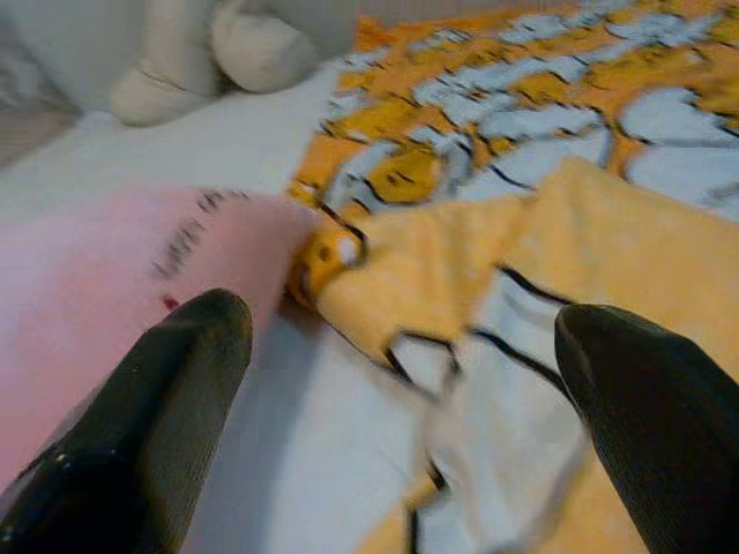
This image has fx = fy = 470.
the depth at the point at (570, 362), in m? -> Looks like 0.10 m.
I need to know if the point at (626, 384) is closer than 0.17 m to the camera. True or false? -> true
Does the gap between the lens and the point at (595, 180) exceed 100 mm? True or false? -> true
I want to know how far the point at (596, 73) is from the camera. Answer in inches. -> Close to 25 in.
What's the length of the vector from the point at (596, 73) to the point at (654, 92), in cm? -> Around 12 cm.
